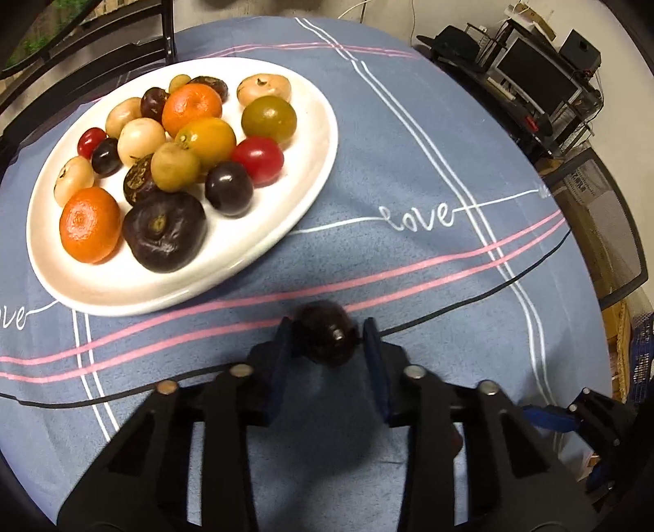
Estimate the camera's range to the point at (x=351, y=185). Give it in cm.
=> ~17.3cm.
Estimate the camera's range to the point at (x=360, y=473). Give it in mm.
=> ~102mm.
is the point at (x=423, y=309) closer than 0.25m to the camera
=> Yes.
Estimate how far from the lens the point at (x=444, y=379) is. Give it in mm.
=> ~133mm.
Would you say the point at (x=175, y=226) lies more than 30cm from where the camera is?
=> No.
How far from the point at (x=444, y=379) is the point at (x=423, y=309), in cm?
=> ~4.9cm.
